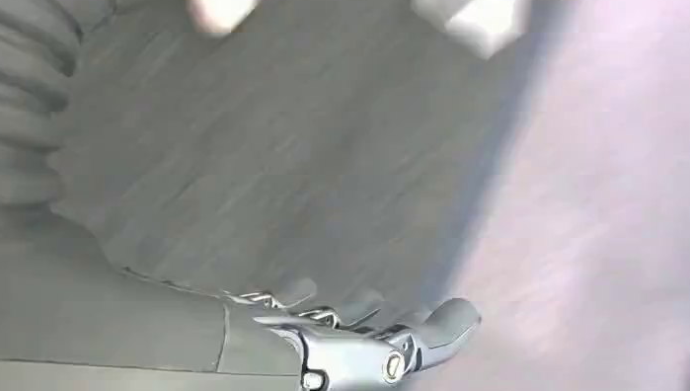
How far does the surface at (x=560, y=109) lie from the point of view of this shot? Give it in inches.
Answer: approx. 58.3 inches
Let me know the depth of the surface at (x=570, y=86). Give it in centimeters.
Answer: approx. 150.7 centimeters
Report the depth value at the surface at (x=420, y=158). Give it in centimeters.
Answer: approx. 122.1 centimeters
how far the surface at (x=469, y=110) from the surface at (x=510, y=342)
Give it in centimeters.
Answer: approx. 73.6 centimeters
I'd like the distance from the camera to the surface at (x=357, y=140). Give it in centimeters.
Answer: approx. 114.3 centimeters
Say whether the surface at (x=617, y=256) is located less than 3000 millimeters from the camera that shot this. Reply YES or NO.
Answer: YES
